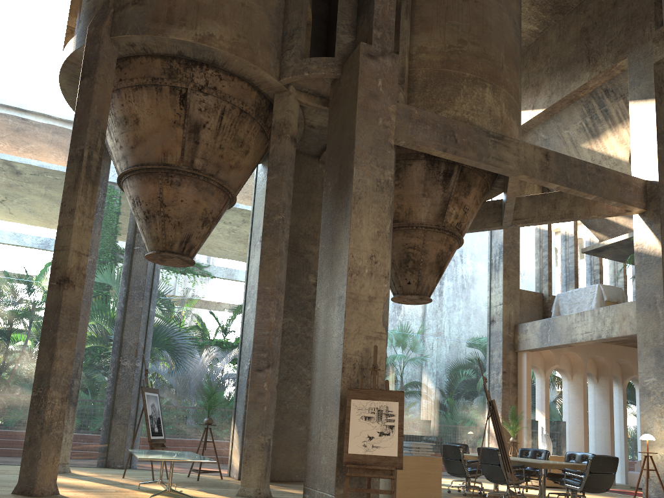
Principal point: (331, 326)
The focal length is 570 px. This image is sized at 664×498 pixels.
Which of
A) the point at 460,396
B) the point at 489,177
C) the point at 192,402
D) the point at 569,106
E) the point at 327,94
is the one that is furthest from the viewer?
the point at 460,396

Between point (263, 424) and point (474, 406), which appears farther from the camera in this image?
point (474, 406)

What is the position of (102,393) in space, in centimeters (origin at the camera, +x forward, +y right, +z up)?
(4014, -1615, -478)

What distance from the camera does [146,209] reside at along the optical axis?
30.1 ft

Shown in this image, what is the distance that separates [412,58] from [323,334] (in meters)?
5.54

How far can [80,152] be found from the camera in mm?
7758

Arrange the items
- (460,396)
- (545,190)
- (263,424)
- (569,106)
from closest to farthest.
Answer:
(263,424) < (569,106) < (545,190) < (460,396)

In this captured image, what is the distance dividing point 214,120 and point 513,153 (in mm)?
5217

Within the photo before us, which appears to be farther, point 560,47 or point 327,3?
point 560,47

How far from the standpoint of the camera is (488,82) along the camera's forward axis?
33.8ft

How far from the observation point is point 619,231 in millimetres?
14945

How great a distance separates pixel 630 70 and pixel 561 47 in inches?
104

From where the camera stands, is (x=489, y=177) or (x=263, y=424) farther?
(x=489, y=177)

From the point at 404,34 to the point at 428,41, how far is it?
0.63m

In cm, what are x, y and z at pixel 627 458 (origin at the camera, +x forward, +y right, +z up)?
(1618, 839, -375)

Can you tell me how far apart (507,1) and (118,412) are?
11010 mm

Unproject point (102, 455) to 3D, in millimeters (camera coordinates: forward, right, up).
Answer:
(35731, -14414, -8118)

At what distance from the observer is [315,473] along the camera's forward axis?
7654 mm

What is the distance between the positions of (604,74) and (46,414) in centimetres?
1332

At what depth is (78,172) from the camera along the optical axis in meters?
7.71

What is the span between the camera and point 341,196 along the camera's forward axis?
8.07 meters

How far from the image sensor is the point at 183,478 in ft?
33.4

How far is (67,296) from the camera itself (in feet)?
24.3
